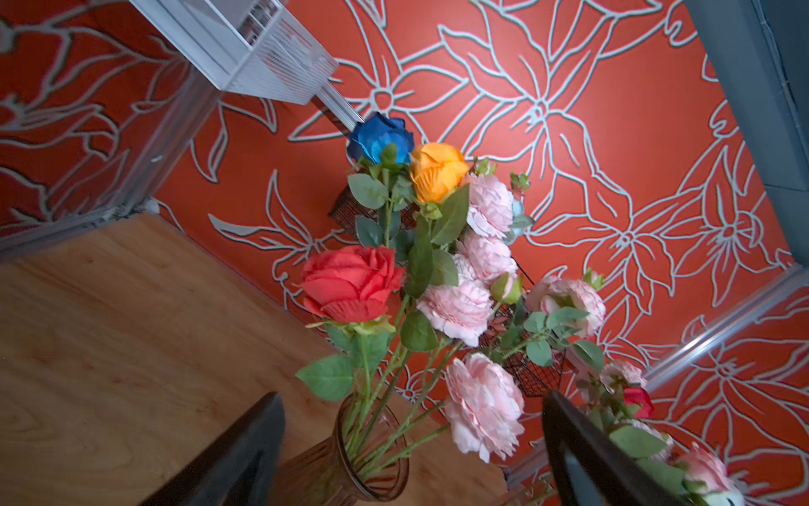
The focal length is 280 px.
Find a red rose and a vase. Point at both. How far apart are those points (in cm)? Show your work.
Red rose: at (352, 276), depth ≈ 20.2 cm
Vase: at (318, 478), depth ≈ 28.0 cm
Difference in the image plane ≈ 20.2 cm
Depth difference = 28.0 - 20.2 = 7.8 cm
Total distance = sqrt(difference in the image plane^2 + depth difference^2) = sqrt(20.2^2 + 7.8^2) = 21.7 cm
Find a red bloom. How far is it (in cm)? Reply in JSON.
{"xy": [636, 396], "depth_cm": 50.2}
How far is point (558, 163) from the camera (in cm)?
58.9
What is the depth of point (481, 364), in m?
0.268
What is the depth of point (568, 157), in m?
0.585
